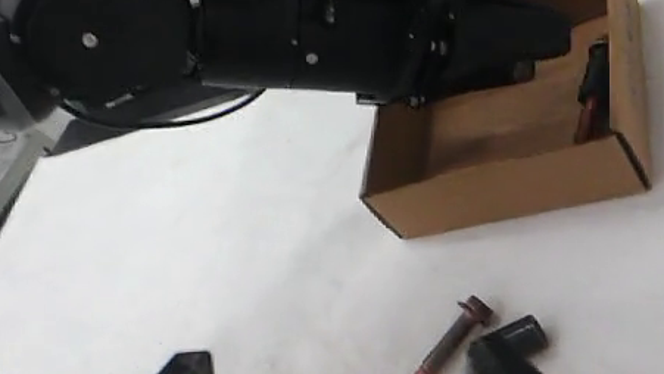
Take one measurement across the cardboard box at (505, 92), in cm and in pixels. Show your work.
Physical span ≈ 16.1 cm
Opposite edges: (375, 118), (642, 65)
Apparent span = √((642 − 375)² + (118 − 65)²) = 272 px
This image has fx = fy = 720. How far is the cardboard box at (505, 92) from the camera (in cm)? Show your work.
Distance = focal length × physical span / apparent span = 720 × 16.1 / 272 = 42.6 cm
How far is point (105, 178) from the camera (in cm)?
77.2
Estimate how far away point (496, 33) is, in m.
0.367
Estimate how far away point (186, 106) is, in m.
0.782
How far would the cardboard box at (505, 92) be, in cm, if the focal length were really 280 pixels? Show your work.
Distance = focal length × physical span / apparent span = 280 × 16.1 / 272 = 16.6 cm
